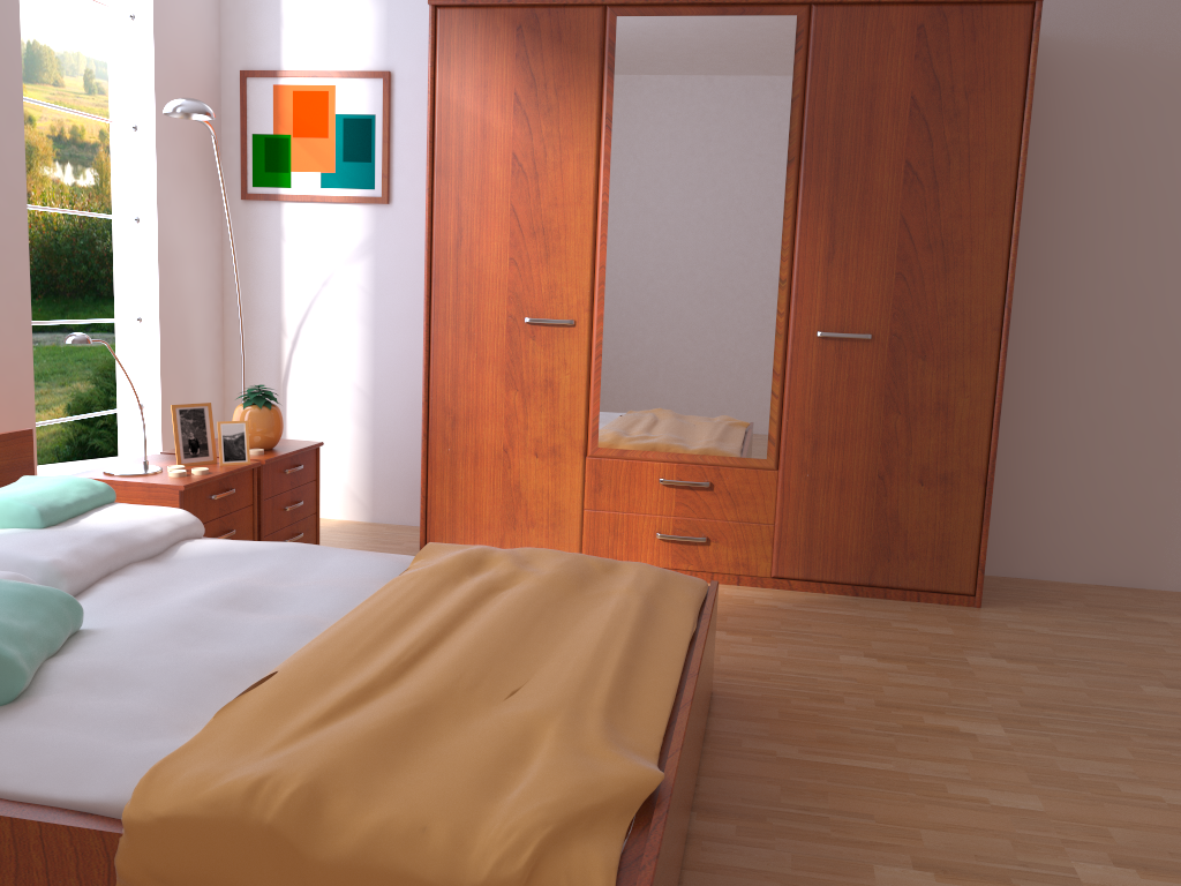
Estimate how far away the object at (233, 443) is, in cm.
322.8
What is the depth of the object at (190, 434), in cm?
319.5
